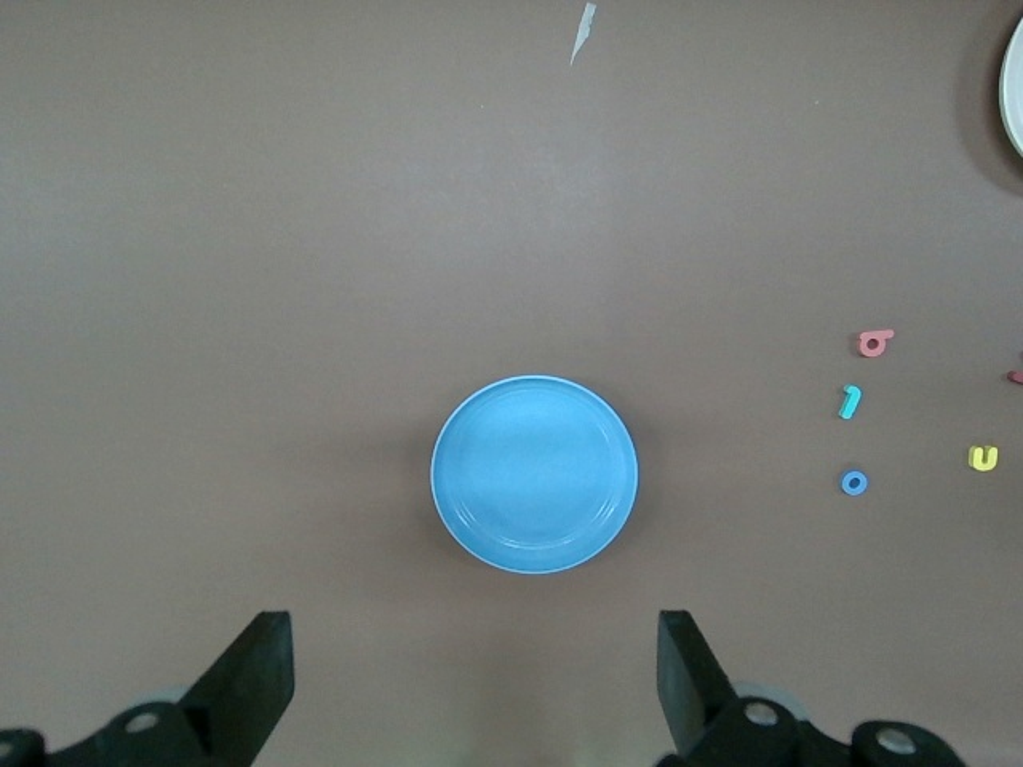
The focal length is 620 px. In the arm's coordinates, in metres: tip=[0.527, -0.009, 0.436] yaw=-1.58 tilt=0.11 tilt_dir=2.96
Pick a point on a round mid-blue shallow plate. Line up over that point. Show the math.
Round mid-blue shallow plate: pixel (534, 472)
Spot straight below the gripper: (514, 366)
Offset right in the picture ~ 0.019 m
Offset up in the picture ~ -0.104 m
Picture right, in the arm's axes = (cos(yaw), sin(yaw)) = (cos(-1.58), sin(-1.58)) = (-0.009, -1.000)
Picture up, in the arm's axes = (-sin(yaw), cos(yaw)) = (1.000, -0.009)
Move = offset right * picture right + offset up * picture up = 0.019 * (-0.009, -1.000) + (-0.104) * (1.000, -0.009) = (-0.104, -0.018) m
Goal = tip + move = (0.527, -0.009) + (-0.104, -0.018) = (0.423, -0.027) m
Distance to move = sqrt((-0.104)**2 + (-0.018)**2) = 0.106 m
Lined up already (within 0.02 m)? 0.106 >= 0.02, so no
